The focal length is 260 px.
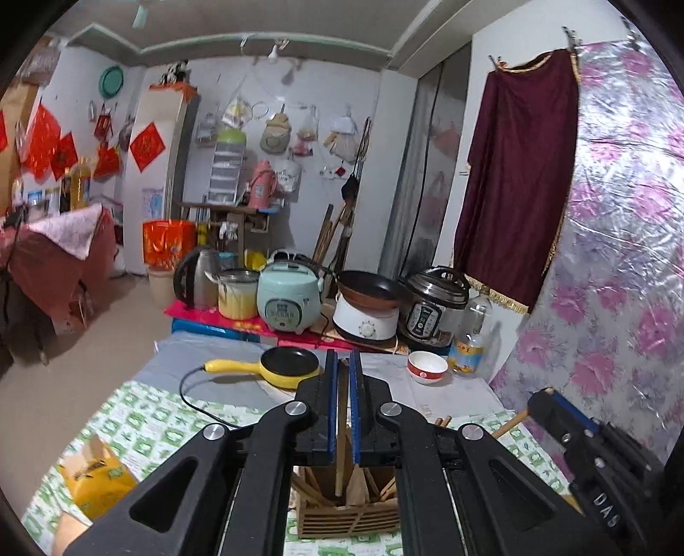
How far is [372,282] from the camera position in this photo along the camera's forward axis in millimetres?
962

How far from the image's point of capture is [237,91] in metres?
1.736

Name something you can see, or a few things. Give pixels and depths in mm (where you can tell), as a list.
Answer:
- thin wooden chopstick (342, 410)
- red-and-white bowl (426, 366): 703 mm
- clear bottle (472, 337)
- flowered wall covering (619, 256)
- yellow bag (98, 483)
- yellow electric pan (290, 364): 633 mm

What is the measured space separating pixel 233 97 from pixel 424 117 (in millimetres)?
1751

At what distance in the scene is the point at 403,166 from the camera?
2070 mm

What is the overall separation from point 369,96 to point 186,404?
2521 mm

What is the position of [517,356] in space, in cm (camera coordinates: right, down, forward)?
(52.3, 19.3, 64.6)

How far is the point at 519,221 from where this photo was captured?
2.327ft

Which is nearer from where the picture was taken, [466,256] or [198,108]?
[466,256]

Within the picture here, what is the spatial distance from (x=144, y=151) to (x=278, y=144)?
121.6 cm

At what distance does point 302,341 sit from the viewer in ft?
2.758

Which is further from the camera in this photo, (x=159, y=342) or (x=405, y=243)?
(x=405, y=243)

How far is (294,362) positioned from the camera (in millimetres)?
645

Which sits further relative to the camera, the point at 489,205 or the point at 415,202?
the point at 415,202

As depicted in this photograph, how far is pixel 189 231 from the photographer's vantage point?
1.621m

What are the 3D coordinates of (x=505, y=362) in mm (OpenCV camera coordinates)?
(517, 228, 706)

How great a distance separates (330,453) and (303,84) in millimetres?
2602

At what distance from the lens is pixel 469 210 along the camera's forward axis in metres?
0.955
